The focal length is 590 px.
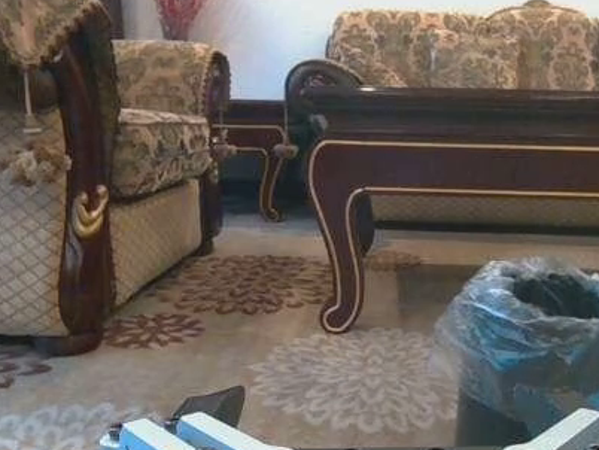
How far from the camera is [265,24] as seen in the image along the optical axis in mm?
3207

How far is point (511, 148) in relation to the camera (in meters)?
1.141

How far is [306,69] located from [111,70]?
1273 millimetres

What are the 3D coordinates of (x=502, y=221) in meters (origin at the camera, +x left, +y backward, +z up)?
(-0.821, -2.312, 0.015)

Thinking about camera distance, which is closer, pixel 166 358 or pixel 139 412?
pixel 139 412

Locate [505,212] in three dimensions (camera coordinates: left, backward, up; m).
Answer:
(-0.821, -2.281, 0.050)

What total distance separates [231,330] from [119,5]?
2520mm

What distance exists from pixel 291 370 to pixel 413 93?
56.8 cm

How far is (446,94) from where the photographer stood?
1084 mm

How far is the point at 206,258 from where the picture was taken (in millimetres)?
1909

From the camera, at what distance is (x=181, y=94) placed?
5.921ft

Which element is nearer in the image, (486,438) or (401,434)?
(486,438)

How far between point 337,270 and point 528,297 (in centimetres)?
54.6

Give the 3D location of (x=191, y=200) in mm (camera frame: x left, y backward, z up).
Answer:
(315, -1784, 70)

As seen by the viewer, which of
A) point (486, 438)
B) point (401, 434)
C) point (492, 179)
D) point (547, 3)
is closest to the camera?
point (486, 438)

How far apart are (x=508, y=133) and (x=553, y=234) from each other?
4.382 feet

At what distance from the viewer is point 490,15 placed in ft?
9.372

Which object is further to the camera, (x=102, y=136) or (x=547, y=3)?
(x=547, y=3)

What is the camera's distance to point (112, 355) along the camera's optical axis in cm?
115.5

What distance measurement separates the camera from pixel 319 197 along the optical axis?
1.205m

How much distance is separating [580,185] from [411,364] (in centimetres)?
49.2

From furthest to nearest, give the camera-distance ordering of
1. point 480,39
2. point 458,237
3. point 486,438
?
1. point 480,39
2. point 458,237
3. point 486,438

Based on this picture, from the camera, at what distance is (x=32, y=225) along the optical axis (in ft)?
3.539
